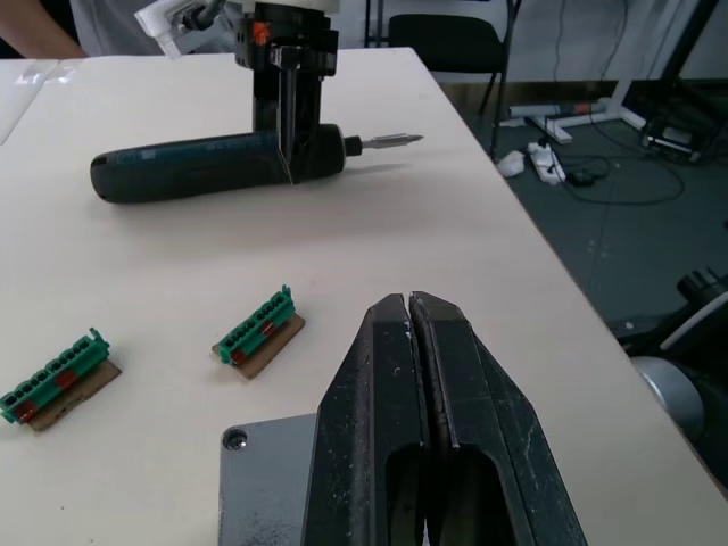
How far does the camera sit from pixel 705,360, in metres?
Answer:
roughly 0.343 m
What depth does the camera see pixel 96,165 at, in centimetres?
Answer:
roughly 28.5 cm
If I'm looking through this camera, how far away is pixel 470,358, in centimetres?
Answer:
roughly 6.9 cm
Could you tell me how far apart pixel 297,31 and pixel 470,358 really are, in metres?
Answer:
roughly 0.214 m
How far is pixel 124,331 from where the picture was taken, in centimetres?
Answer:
roughly 22.6 cm
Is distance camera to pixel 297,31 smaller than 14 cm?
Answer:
no
